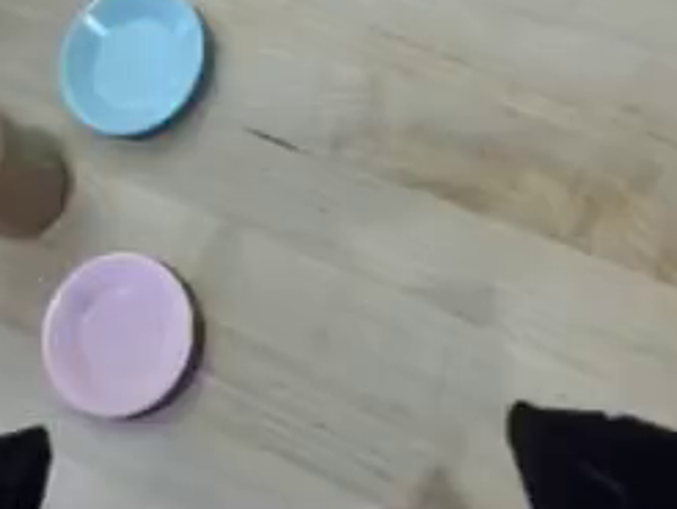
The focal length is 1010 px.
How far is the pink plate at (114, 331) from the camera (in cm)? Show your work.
Actual size ≈ 7.9 cm
Opposite edges: (121, 254), (121, 419)
Size in the image = 419 - 254 = 165 px
Distance from the camera = focal length · actual size / size in the image = 1010 · 7.9 / 165 = 48.4 cm
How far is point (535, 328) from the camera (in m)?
0.428
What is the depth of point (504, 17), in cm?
45.1
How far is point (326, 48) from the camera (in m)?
0.476
